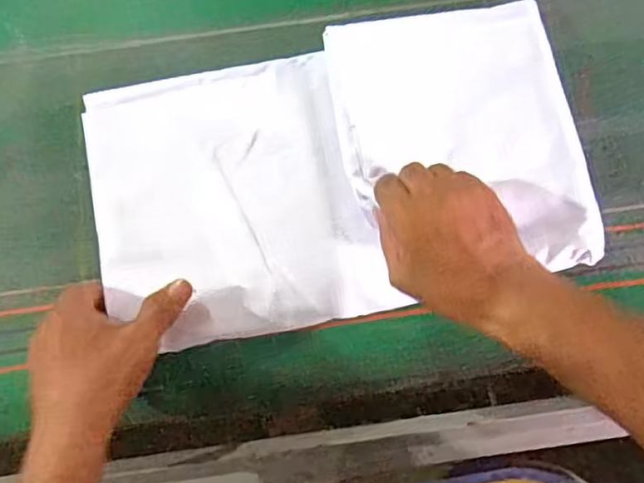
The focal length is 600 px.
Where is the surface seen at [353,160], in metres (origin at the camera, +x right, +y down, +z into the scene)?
(0.026, -0.067, 0.492)

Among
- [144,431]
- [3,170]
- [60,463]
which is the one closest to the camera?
[60,463]

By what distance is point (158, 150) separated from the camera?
511 millimetres

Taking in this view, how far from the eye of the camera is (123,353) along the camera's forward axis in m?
0.408

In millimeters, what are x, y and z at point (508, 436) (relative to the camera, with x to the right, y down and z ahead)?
(144, 151, 468)

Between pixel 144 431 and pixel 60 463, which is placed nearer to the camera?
pixel 60 463

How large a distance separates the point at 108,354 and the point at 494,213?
276 mm

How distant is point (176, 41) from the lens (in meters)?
0.541

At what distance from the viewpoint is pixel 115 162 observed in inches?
19.93

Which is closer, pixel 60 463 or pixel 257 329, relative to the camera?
pixel 60 463

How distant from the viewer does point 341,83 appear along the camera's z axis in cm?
51.0

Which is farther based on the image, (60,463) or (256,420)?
(256,420)

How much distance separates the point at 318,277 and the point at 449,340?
0.393 feet

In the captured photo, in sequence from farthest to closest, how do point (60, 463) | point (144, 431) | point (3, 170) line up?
point (3, 170) > point (144, 431) > point (60, 463)

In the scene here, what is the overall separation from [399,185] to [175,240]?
19.0cm

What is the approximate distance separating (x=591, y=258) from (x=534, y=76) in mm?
156

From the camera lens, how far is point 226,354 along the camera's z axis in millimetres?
515

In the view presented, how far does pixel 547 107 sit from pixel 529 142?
1.39 inches

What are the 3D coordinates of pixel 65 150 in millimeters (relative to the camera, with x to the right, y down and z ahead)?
(-227, -81, 538)

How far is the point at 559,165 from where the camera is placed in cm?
47.9

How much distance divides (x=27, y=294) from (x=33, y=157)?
121 millimetres

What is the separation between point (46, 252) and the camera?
0.524 meters

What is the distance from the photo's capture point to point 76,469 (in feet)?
1.213
